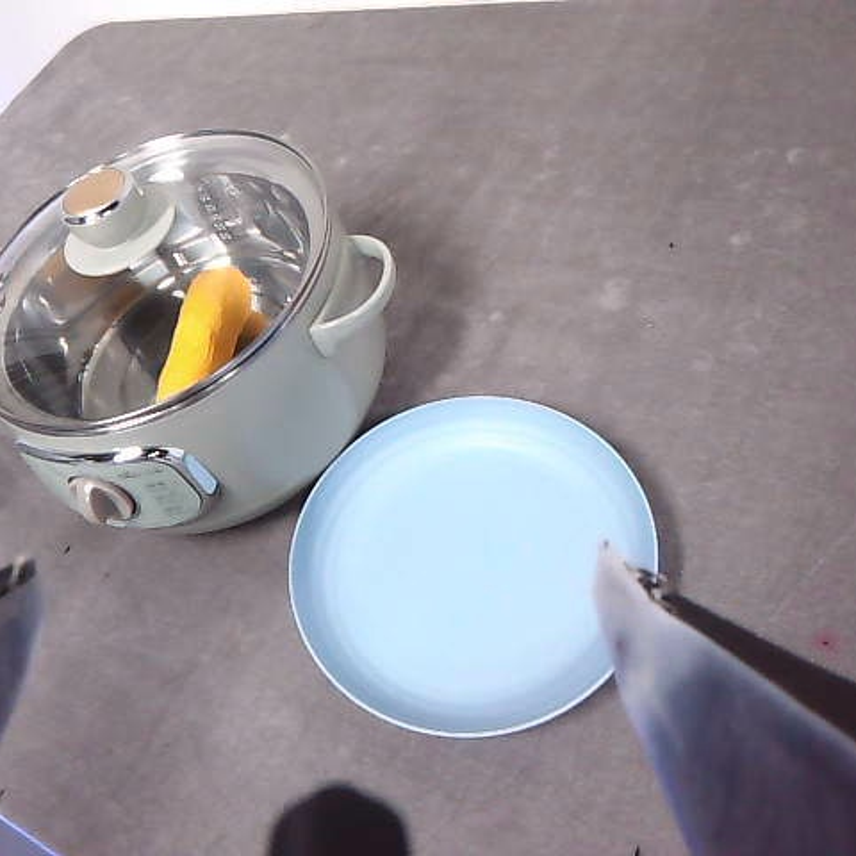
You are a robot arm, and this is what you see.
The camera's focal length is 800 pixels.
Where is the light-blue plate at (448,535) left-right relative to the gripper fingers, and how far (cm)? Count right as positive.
7.1

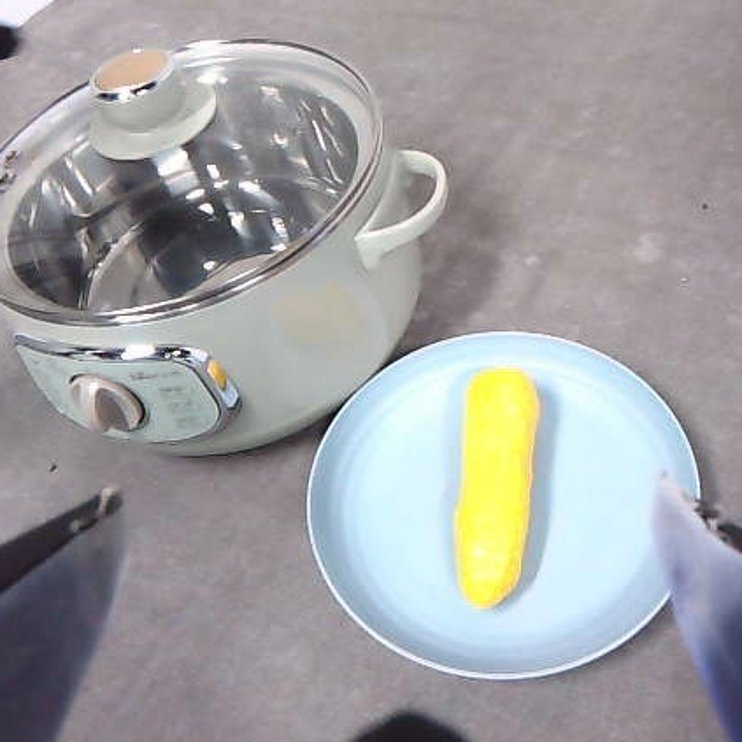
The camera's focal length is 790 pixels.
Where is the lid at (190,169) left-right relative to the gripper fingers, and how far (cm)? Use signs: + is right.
-13.4

